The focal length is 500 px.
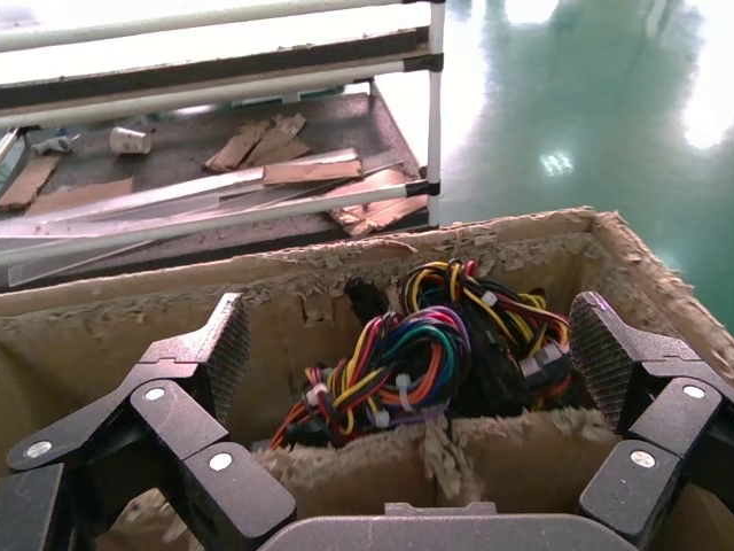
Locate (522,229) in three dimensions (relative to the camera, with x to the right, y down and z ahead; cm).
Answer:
(7.4, -2.2, 23.5)

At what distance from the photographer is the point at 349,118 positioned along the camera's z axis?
1461mm

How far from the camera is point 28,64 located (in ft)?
2.751

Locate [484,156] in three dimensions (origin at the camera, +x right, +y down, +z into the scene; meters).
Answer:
(0.467, -0.470, 1.981)

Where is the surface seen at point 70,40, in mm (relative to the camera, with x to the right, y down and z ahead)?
(-471, -373, 799)

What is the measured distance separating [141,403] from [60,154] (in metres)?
1.619

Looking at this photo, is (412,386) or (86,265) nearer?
(412,386)

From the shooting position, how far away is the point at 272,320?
0.786ft

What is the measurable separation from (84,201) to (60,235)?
0.513ft

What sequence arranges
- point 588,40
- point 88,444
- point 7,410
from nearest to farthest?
point 88,444
point 7,410
point 588,40

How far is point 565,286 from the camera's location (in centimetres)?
25.0

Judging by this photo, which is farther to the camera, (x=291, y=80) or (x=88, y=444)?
(x=291, y=80)

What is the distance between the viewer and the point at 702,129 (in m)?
2.039

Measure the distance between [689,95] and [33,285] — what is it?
2625 millimetres

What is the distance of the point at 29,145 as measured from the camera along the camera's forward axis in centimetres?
149.0

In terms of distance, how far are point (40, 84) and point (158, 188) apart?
439mm

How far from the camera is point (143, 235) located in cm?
105.5

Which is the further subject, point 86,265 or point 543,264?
point 86,265

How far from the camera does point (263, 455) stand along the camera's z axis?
0.179m

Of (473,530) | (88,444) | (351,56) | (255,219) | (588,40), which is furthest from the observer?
(588,40)

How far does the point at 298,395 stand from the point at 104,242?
0.930 metres

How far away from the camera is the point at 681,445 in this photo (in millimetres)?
82

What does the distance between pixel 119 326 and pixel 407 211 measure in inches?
36.12
